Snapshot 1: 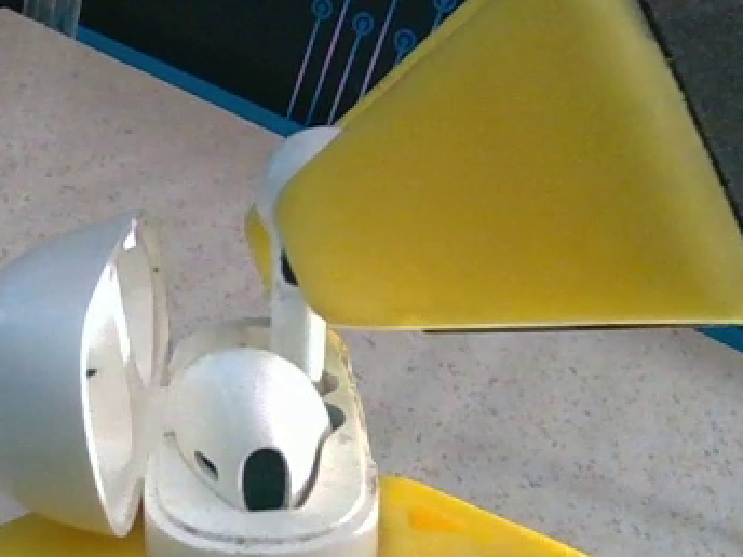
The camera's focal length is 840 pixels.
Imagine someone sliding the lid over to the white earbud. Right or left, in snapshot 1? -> Right.
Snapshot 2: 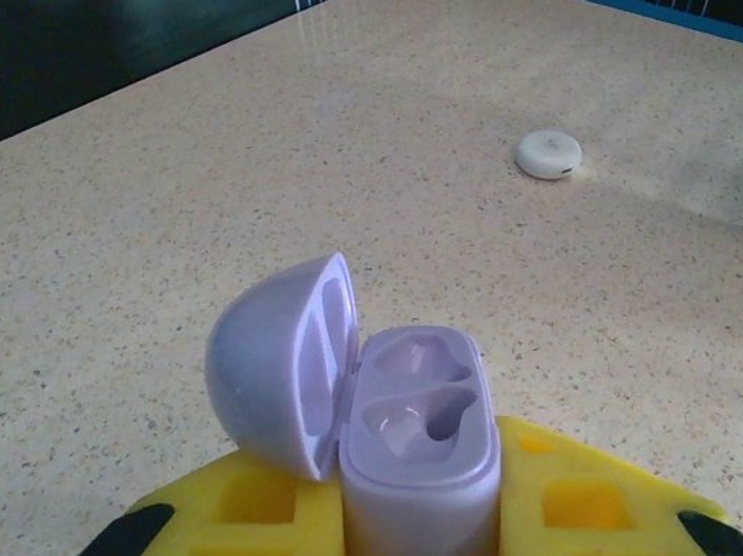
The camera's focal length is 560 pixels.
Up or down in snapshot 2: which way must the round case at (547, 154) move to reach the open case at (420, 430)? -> Down.
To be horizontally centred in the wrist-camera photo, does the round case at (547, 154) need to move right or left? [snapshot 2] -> Left.
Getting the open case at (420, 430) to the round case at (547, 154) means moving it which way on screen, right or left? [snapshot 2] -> Right.
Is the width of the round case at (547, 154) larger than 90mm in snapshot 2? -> No.
